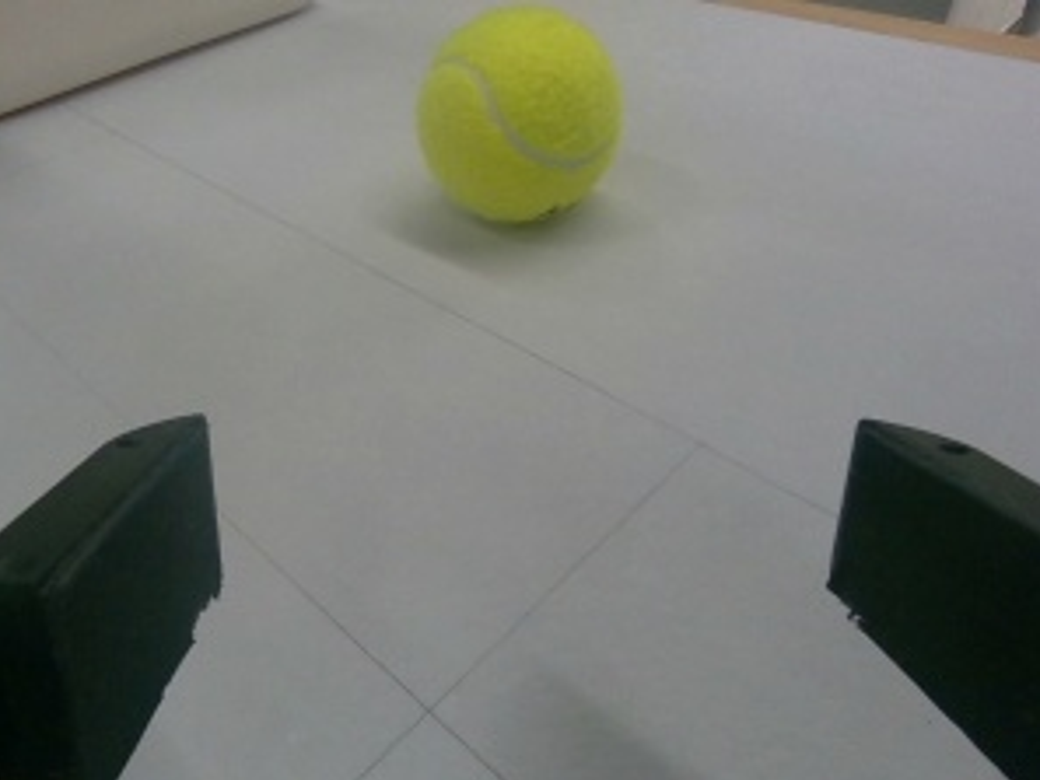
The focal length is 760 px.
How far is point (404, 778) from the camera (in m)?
0.14
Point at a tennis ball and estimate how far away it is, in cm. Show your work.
Position in the image: (520, 96)
Opposite edges: (418, 115), (618, 115)
Span in pixels = 618 - 418 = 200 px
True span ≈ 6.2 cm
Distance = focal length × true span / span in pixels = 760 × 6.2 / 200 = 23.6 cm
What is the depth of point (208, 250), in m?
0.27
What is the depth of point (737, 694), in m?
0.14
